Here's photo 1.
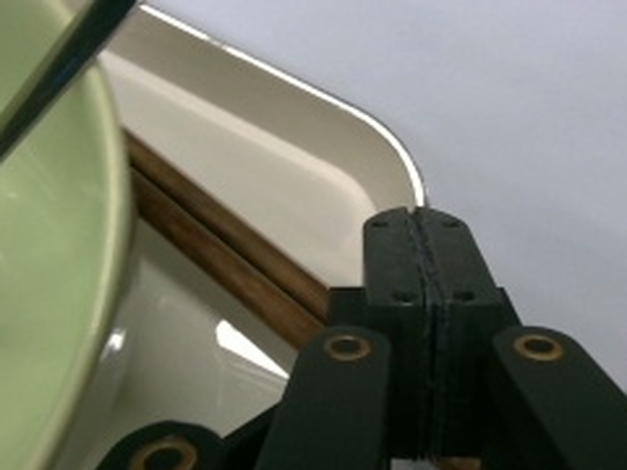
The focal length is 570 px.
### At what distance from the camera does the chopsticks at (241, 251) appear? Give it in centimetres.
10.3

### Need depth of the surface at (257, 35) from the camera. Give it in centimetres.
16.5

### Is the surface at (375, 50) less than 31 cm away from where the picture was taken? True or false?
true

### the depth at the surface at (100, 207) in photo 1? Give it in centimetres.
7.3

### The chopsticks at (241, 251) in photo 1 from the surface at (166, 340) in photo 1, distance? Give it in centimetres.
4.0

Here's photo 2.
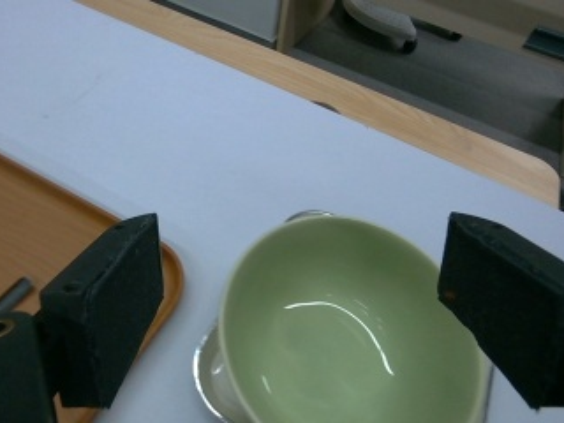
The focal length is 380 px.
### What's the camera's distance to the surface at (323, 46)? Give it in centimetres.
165.3

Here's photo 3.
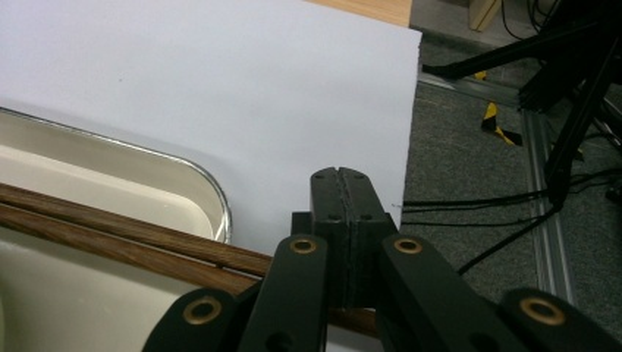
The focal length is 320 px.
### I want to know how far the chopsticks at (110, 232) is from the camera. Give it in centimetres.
10.5

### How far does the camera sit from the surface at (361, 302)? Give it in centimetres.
8.0

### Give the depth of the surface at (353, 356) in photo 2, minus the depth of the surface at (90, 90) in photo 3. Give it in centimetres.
7.1

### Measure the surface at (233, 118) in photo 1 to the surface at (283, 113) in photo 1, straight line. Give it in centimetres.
1.6

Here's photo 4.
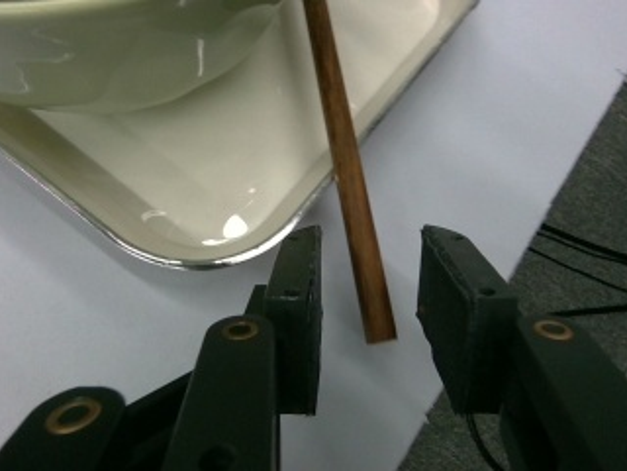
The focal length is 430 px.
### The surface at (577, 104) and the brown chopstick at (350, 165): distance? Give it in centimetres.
10.6

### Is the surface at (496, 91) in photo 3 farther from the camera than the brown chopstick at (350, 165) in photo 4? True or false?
true

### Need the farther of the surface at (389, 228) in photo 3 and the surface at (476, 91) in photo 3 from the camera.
surface at (476, 91) in photo 3

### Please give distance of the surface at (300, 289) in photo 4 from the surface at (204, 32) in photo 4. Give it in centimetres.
5.1

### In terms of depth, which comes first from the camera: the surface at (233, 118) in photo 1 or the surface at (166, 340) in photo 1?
surface at (166, 340) in photo 1

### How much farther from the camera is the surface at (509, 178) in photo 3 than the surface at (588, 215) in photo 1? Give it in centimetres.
76.1

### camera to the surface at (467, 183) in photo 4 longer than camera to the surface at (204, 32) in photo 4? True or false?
true

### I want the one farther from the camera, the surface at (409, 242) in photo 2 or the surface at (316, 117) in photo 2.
surface at (316, 117) in photo 2

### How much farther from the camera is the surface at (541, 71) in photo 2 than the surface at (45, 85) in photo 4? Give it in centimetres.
171.3

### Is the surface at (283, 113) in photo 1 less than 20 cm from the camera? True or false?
true

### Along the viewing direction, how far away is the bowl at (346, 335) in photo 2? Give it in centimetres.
22.5

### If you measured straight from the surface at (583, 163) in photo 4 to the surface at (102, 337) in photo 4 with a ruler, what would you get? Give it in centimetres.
101.7

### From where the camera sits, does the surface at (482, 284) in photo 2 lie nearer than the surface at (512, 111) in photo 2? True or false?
true

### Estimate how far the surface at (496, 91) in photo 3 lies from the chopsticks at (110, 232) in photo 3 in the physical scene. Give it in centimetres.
120.8

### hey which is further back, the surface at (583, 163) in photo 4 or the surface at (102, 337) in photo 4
surface at (583, 163) in photo 4

